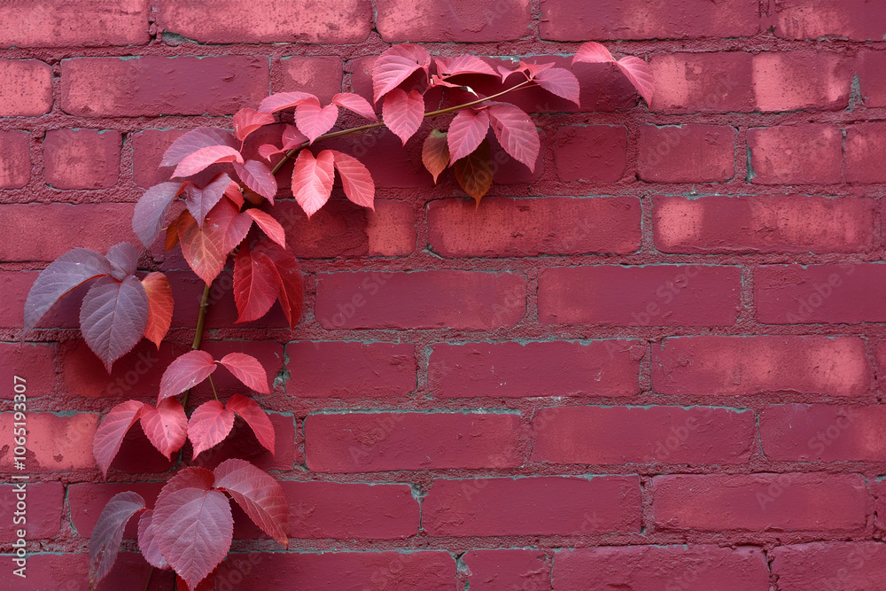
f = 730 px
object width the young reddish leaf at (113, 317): 6.2 cm.
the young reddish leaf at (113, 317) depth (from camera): 65.1 cm.
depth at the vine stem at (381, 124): 68.9 cm.
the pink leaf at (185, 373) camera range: 64.8 cm.
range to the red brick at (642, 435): 69.9 cm.
